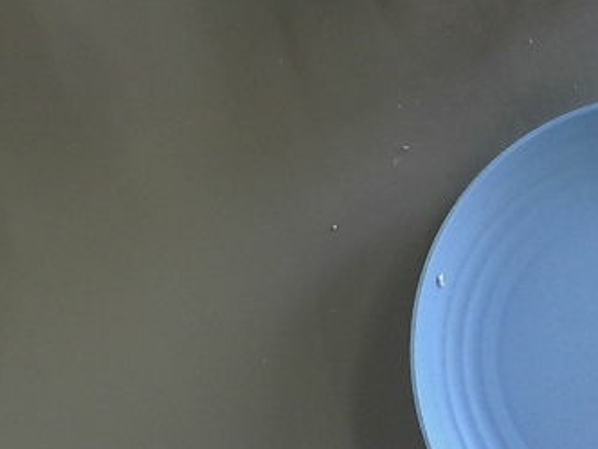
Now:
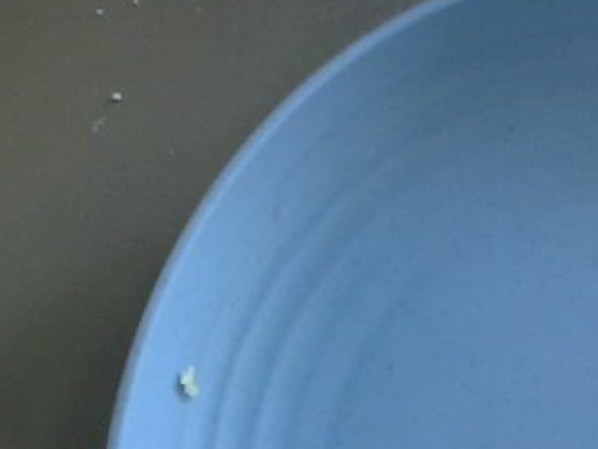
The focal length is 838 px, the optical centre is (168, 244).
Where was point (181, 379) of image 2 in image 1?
[438, 278]
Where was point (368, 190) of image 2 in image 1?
[528, 198]
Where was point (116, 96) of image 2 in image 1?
[406, 147]
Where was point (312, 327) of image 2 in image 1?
[497, 261]
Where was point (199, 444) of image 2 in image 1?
[444, 308]
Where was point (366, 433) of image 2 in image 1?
[520, 312]
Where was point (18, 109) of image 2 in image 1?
[359, 151]
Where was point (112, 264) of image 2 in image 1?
[400, 226]
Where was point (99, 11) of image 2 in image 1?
[399, 106]
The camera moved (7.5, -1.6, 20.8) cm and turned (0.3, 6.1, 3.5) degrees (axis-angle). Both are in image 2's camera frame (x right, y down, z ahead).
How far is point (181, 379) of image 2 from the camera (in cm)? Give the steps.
Match in image 1: (438, 278)
Lens distortion: small
With the camera's turn undone = (438, 278) rotated by (-0.3, -6.1, -3.5) degrees = (344, 268)
Shift in x = 344 - 181 = 163 px
Pixels from centre = 344 - 168 = 176 px
Depth = (focal length * move right - pixels from centre * move ahead) / shift = (838 * 7.5 - 176 * 20.8) / 163 = (6285 - 3660.8) / 163 = 2624.2 / 163 = 16.1 cm
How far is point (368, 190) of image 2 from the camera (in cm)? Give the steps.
Match in image 1: (528, 198)
Lens distortion: small
With the camera's turn undone = (528, 198) rotated by (-0.3, -6.1, -3.5) degrees = (423, 186)
Shift in x = 423 - 368 = 55 px
Pixels from centre = 423 - 168 = 255 px
Depth = (focal length * move right - pixels from centre * move ahead) / shift = (838 * 7.5 - 255 * 20.8) / 55 = (6285 - 5304) / 55 = 981 / 55 = 17.8 cm
